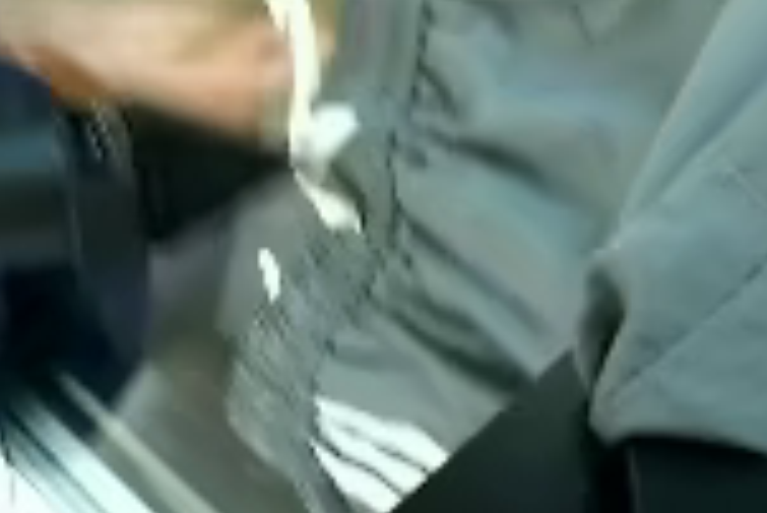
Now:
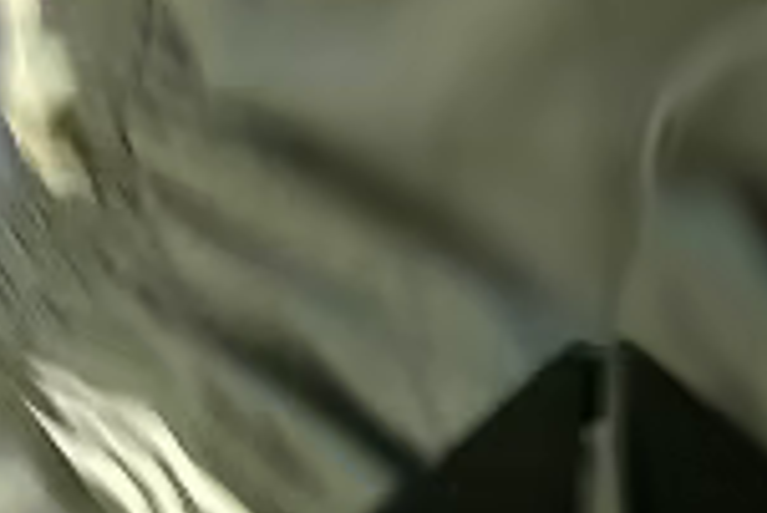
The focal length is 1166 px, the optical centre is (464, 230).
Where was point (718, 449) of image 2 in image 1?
on the gripper
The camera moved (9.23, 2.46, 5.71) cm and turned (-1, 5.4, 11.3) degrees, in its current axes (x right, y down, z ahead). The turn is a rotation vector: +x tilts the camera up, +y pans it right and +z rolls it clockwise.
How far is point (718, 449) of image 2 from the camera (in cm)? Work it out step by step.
In image 1: it moves with the camera, so can't triangulate
Depth by eye ≈ 12.7 cm
